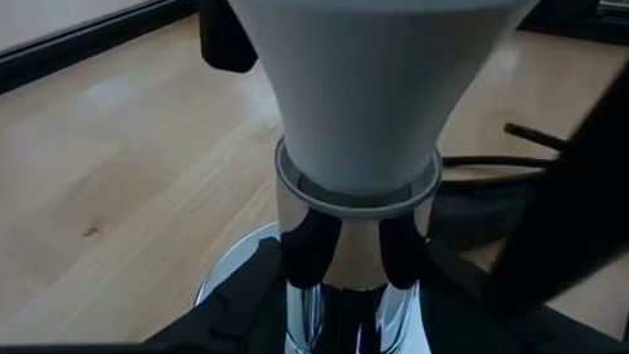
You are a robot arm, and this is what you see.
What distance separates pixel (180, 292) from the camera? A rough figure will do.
Looks like 17 cm.
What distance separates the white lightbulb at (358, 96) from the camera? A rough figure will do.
Looks like 7 cm.
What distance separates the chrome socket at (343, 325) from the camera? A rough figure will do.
Looks like 11 cm.
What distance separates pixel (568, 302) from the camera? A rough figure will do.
Looks like 17 cm.
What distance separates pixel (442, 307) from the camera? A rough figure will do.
Looks like 9 cm.
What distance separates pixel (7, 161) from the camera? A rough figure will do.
Looks like 23 cm.
